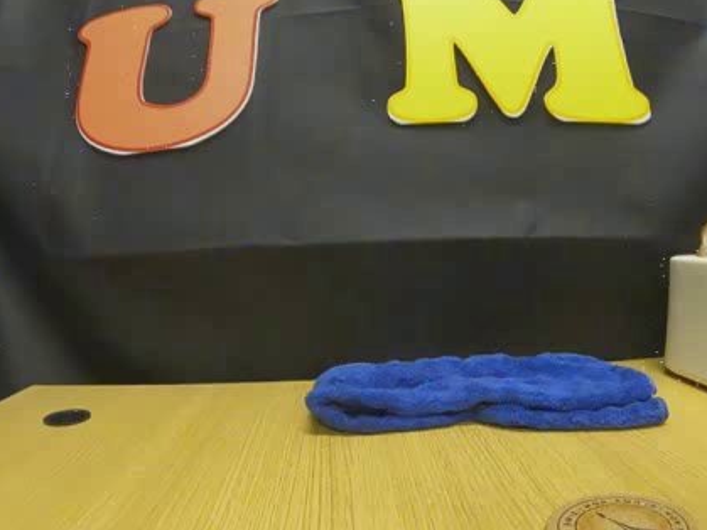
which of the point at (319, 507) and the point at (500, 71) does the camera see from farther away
the point at (500, 71)
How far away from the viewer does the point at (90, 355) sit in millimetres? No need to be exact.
653 millimetres
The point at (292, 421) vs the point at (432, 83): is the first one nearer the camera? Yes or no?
yes
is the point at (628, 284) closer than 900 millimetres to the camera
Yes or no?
yes
